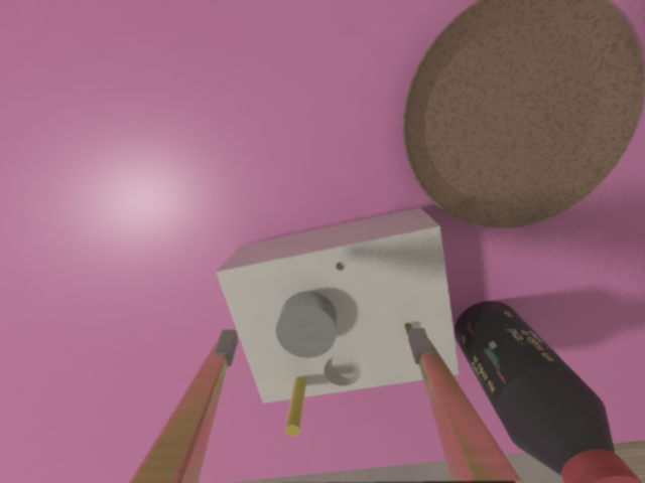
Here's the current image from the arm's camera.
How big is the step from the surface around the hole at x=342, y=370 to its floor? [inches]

0.3

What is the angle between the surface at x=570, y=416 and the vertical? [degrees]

28

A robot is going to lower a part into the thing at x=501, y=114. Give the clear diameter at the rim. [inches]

5.9

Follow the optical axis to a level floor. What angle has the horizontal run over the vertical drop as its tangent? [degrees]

18

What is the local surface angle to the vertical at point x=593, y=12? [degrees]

48

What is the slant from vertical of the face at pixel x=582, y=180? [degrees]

50

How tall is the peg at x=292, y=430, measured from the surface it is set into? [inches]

1.7

